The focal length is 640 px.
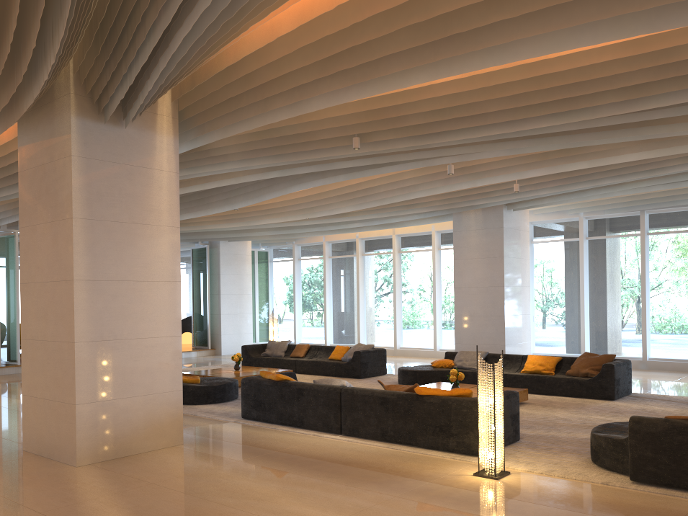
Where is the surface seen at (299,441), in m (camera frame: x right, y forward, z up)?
(-0.52, 7.33, -2.13)

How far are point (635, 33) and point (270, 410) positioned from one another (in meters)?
6.01

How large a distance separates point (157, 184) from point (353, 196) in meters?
6.02

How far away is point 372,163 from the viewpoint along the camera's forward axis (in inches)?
351

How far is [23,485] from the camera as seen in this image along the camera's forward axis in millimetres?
5790

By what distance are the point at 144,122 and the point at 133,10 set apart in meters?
2.37

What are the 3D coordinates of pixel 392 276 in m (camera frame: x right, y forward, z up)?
(1.42, 18.42, -0.53)

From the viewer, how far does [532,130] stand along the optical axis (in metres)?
7.39

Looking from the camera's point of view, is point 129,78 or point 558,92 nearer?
point 129,78

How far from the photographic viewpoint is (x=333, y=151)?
8.39 meters

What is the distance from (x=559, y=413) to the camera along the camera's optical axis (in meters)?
8.64

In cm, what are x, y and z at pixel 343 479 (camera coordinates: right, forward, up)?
(-1, 570, -201)

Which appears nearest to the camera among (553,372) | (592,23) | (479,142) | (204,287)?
(592,23)

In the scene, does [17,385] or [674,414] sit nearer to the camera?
[674,414]

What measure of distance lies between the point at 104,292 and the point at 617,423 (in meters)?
5.46

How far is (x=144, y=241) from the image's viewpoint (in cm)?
714

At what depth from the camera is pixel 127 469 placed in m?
6.25

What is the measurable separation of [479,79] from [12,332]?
13.5 metres

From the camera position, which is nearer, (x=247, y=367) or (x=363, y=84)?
(x=363, y=84)

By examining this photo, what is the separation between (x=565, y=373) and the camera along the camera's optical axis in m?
10.6

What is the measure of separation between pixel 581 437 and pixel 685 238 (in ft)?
27.3

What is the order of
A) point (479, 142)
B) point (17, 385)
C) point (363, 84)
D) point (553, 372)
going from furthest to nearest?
point (17, 385) > point (553, 372) > point (479, 142) > point (363, 84)

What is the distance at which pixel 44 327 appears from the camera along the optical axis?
6.93 m
